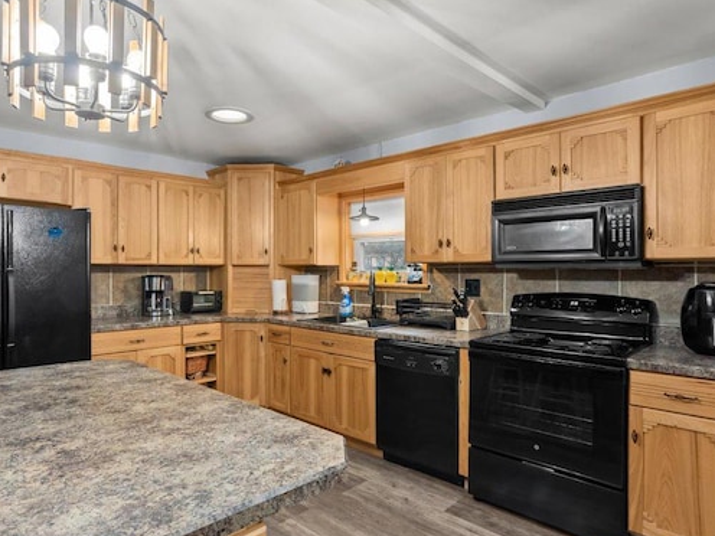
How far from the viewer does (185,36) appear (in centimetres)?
218

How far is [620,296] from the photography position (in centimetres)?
282

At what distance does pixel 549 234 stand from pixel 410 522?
5.78 feet

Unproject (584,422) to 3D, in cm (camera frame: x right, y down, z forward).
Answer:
(108, 75, 234)

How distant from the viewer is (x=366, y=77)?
2741 mm

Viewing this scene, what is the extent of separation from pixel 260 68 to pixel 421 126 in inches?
60.2

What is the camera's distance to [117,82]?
4.31ft

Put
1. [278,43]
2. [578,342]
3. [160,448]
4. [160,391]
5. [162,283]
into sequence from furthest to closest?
[162,283] > [578,342] > [278,43] > [160,391] > [160,448]

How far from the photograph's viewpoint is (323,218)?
419 cm

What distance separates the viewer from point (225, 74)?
2.60m

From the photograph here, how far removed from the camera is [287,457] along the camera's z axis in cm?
104

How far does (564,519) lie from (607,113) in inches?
82.3

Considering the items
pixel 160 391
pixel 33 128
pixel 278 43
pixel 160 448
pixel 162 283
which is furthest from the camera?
pixel 162 283

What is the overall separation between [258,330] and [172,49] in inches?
95.2

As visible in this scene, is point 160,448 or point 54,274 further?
point 54,274

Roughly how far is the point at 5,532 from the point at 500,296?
3.05 meters

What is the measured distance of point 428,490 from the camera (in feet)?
9.26

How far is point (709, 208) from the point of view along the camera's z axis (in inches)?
92.4

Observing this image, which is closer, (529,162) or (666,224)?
(666,224)

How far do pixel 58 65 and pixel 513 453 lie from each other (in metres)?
2.64

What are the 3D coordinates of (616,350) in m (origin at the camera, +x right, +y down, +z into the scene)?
(1.25, 0.41, 2.39)

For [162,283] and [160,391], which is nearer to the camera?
[160,391]

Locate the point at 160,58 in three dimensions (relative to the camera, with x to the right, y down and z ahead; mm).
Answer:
(-641, -681, 1506)
